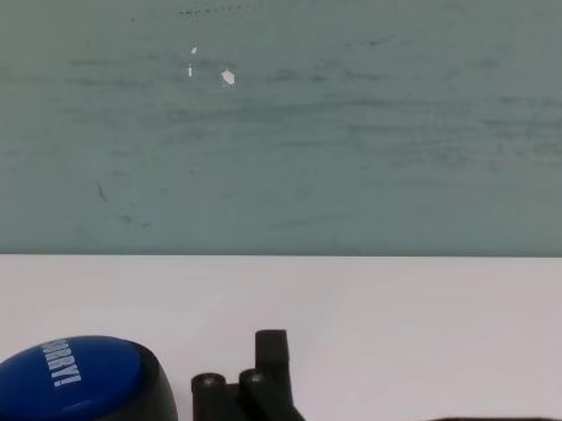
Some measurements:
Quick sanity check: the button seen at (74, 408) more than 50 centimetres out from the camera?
no
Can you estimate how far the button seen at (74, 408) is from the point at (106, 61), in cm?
28.8
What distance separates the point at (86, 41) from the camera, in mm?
500
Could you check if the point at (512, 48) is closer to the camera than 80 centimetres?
yes
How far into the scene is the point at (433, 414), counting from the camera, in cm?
31.9
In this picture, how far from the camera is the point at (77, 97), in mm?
514
